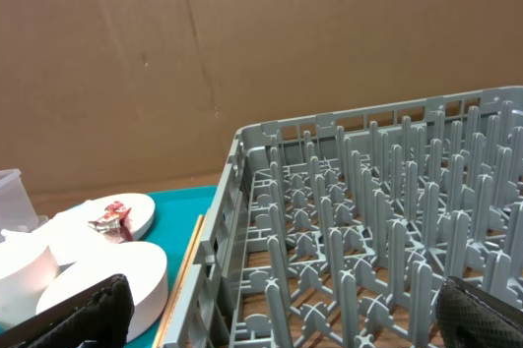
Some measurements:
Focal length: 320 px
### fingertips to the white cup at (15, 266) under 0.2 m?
no

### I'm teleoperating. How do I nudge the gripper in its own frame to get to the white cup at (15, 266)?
0.264 m left, 0.140 m down, 0.172 m forward

